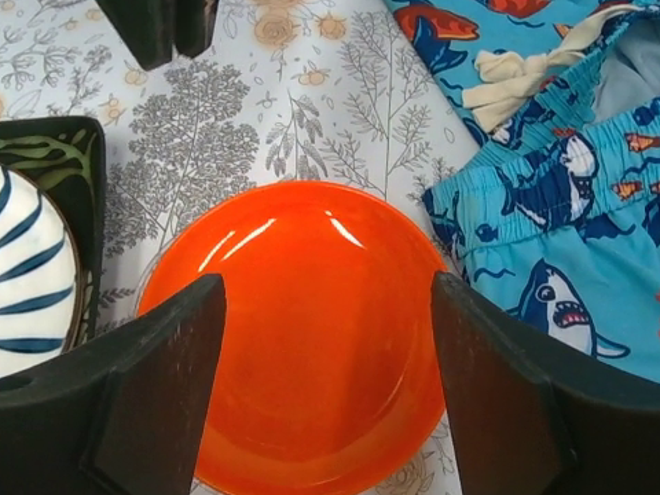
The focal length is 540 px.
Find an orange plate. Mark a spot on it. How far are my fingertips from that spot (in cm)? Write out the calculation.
Where the fingertips would meet: at (326, 286), depth ≈ 14.9 cm
Orange plate: at (326, 392), depth ≈ 24.5 cm
Forward = object depth − fingertip depth = 24.5 − 14.9 = 9.6 cm
Right of the fingertips ≈ -0.1 cm
Down from the fingertips ≈ 6.1 cm
Straight-line distance = √(forward² + right² + down²) = √(9.6² + (-0.1)² + 6.1²) = 11.4 cm
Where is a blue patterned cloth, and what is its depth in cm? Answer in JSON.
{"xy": [616, 231], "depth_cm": 25.1}
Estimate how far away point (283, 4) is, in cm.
37.9
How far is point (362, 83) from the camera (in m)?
0.346
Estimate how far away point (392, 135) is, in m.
0.328
